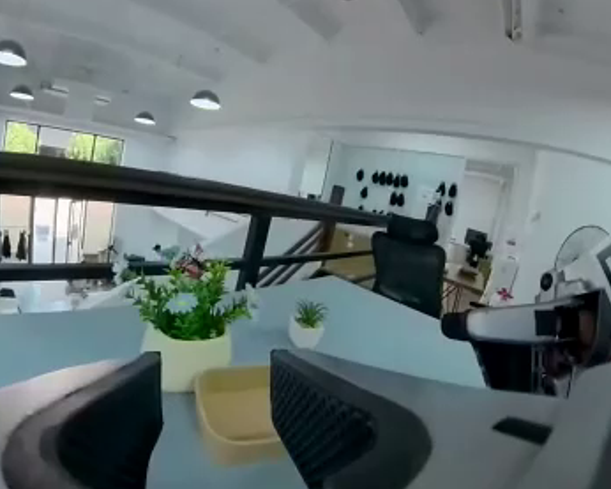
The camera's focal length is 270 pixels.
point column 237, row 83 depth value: 4.8 metres
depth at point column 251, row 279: 0.9 metres
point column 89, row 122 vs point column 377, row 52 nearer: Point column 377, row 52
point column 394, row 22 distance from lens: 3.1 metres
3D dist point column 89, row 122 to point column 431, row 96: 6.5 metres
